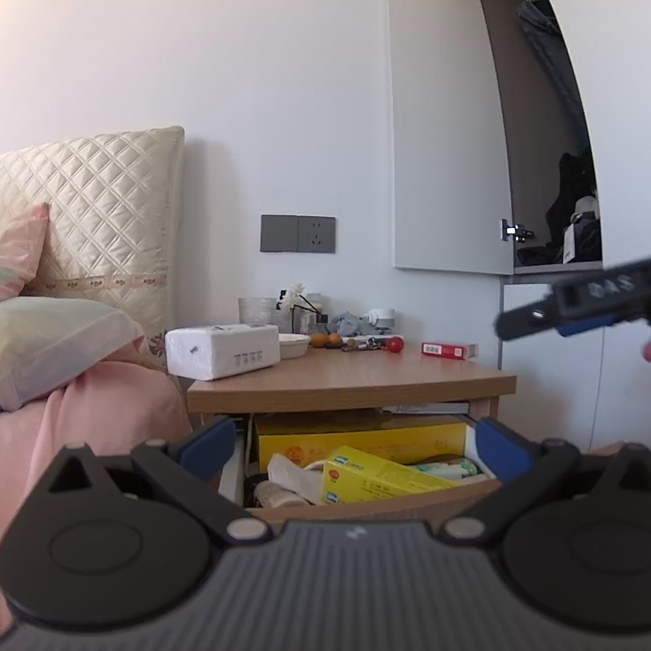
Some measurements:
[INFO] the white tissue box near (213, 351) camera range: 16 in
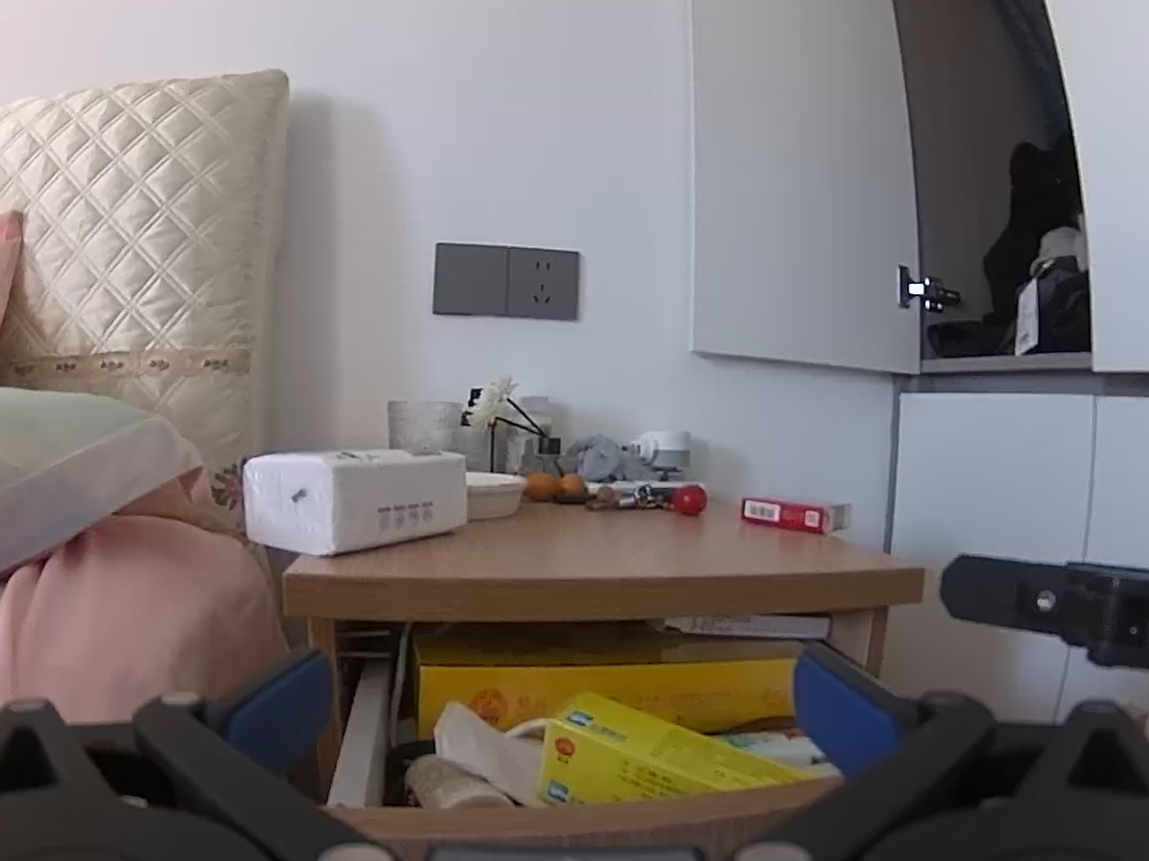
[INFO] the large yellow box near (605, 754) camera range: 13 in
